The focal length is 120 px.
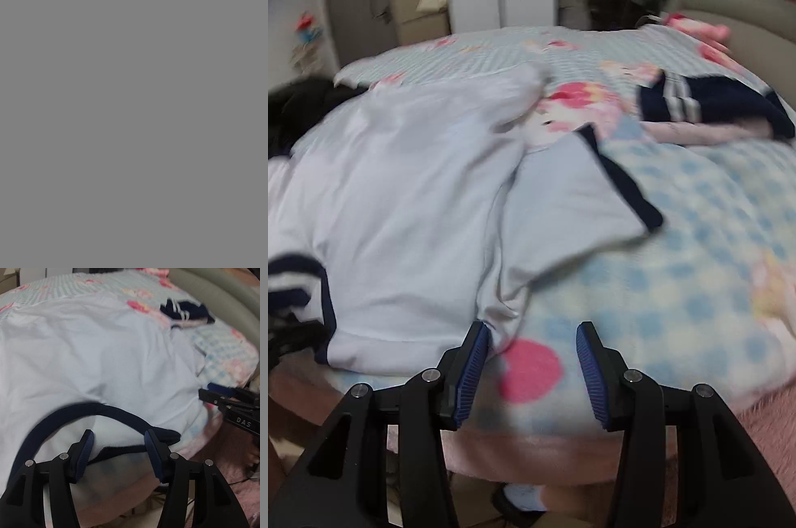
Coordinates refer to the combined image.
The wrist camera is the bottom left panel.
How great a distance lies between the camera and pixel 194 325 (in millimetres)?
307

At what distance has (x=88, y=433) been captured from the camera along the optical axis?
9.6cm

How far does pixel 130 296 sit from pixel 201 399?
43.8 cm

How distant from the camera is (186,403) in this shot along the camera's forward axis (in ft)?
0.502

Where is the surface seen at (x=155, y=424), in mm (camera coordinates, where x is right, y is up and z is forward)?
(28, -29, 133)

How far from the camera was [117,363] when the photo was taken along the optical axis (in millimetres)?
141

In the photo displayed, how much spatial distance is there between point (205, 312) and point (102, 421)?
18.82 inches

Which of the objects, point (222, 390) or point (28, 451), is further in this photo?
point (222, 390)

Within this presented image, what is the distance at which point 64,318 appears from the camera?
17.1 cm

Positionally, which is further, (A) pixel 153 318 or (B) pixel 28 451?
(A) pixel 153 318

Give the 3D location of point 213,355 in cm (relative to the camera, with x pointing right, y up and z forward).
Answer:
(22.2, 11.1, 25.6)

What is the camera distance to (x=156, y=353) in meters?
0.170

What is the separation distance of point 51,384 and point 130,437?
0.310ft

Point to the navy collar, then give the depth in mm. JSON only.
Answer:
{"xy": [73, 412], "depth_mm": 102}

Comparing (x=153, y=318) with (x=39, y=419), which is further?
(x=153, y=318)

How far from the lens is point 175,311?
294 millimetres

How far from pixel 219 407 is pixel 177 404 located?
0.065 metres

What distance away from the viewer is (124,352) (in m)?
0.151
